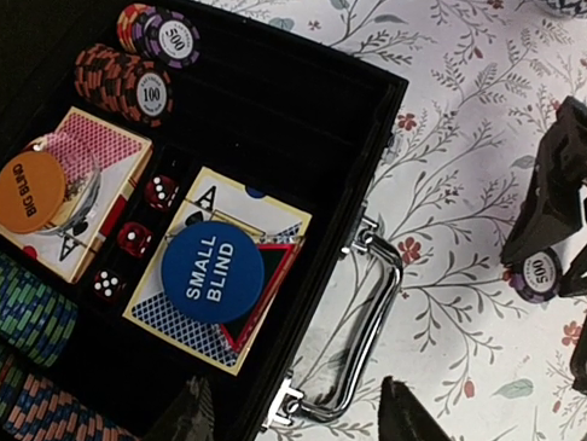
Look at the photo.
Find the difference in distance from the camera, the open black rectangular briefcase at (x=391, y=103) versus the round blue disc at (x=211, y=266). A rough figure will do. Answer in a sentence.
It's 4 cm deeper.
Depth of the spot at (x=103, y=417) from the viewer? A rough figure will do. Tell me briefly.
Around 18 cm.
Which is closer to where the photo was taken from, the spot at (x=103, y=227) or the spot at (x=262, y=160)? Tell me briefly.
Closer: the spot at (x=103, y=227)
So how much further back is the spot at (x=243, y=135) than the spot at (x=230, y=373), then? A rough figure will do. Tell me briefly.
About 6 cm further away.
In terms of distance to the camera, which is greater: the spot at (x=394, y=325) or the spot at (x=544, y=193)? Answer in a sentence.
That's the spot at (x=394, y=325).
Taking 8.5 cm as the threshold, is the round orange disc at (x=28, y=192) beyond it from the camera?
yes
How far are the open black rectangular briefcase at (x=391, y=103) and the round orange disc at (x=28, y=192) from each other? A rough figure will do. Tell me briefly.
~21 cm
